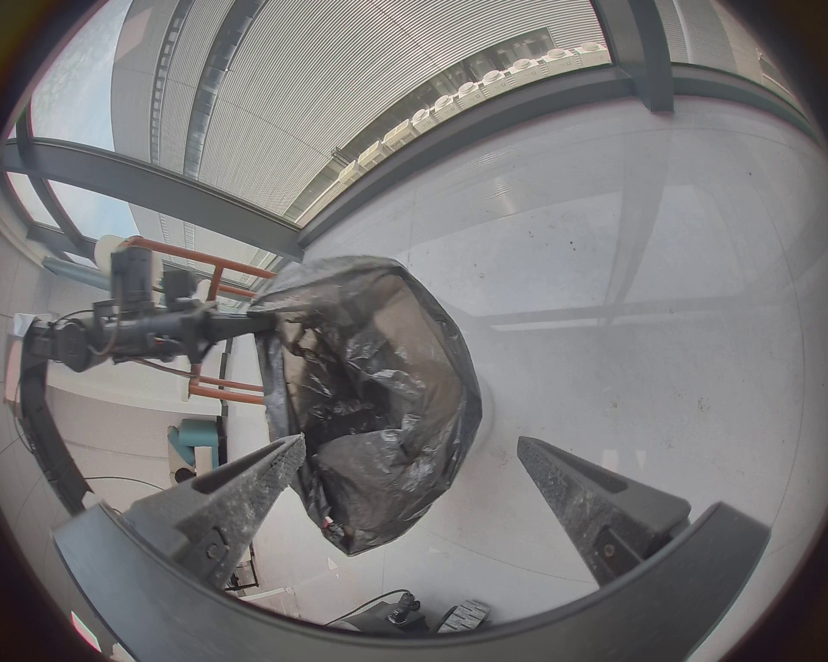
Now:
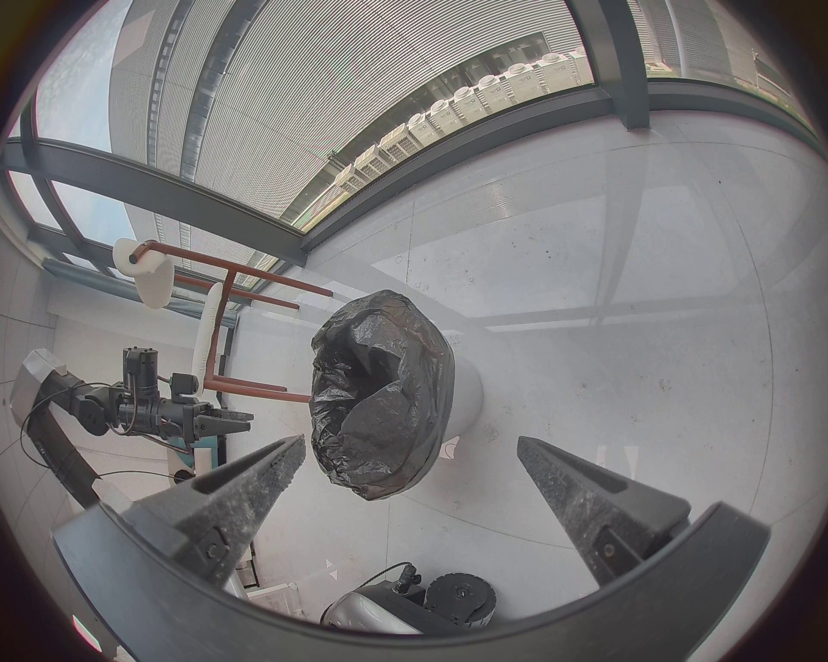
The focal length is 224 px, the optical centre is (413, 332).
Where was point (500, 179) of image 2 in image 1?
[511, 163]
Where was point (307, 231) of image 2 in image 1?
[304, 224]
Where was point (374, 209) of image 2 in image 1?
[373, 200]
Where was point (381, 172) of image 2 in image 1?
[380, 161]
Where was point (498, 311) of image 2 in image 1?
[512, 312]
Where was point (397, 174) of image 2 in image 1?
[397, 160]
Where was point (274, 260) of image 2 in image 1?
[272, 257]
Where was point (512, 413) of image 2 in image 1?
[528, 434]
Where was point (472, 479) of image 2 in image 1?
[478, 505]
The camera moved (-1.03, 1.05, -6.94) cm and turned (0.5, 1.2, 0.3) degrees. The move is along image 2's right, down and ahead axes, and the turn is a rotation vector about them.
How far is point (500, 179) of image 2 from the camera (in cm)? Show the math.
Same point in image 1: (511, 163)
Lens distortion: too large to triangulate
Depth by eye ≈ 47.6 cm
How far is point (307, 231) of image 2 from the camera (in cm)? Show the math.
Same point in image 1: (304, 224)
Lens distortion: too large to triangulate
Depth by eye ≈ 109.8 cm
